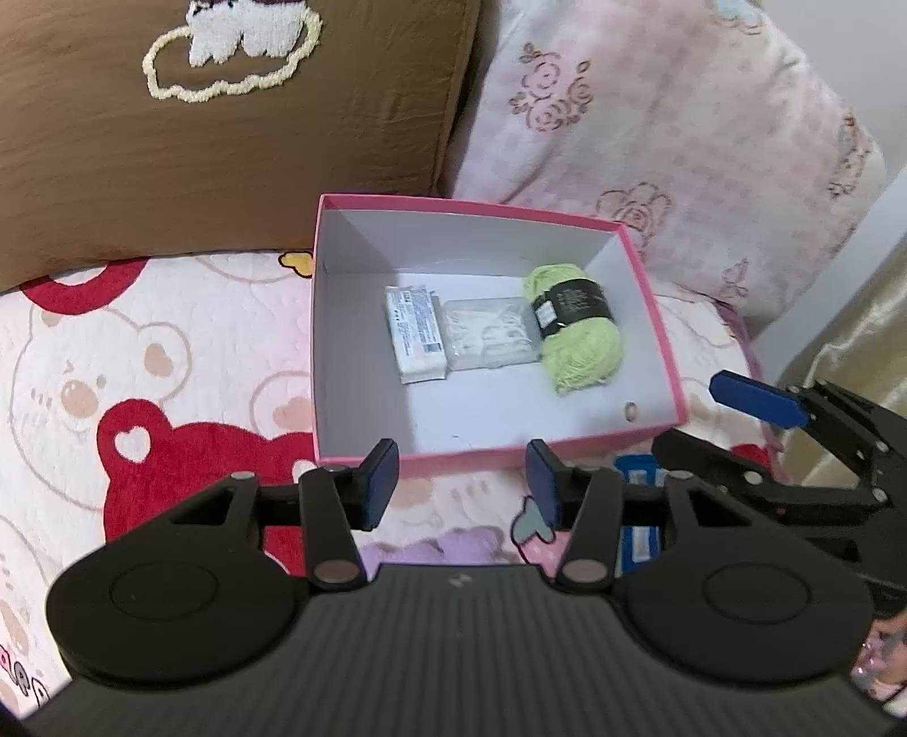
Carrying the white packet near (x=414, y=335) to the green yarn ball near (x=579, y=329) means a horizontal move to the right in the frame.
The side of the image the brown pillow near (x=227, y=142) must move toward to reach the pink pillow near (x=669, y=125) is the right.
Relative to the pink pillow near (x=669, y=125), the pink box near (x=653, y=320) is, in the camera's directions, 1.1 inches to the left, 7.6 inches down and 0.9 inches forward.
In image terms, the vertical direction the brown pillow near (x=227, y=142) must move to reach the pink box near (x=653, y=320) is down.
